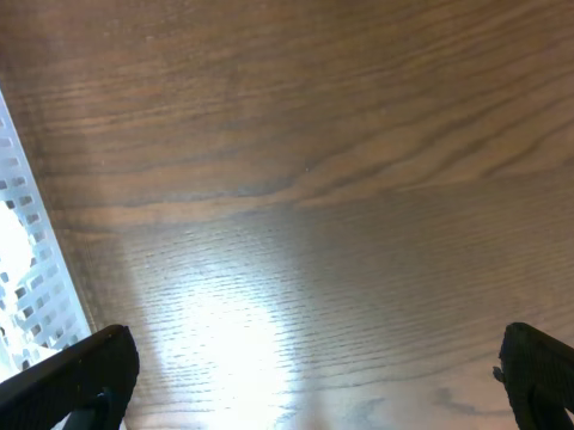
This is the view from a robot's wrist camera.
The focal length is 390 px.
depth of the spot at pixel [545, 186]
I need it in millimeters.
approximately 285 mm
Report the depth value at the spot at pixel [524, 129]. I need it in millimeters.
approximately 275 mm
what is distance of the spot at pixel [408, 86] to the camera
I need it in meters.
approximately 0.27 m
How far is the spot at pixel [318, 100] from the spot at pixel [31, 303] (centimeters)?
approximately 24 cm
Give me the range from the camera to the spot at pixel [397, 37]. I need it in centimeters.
approximately 26 cm
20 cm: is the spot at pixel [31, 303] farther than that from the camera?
yep
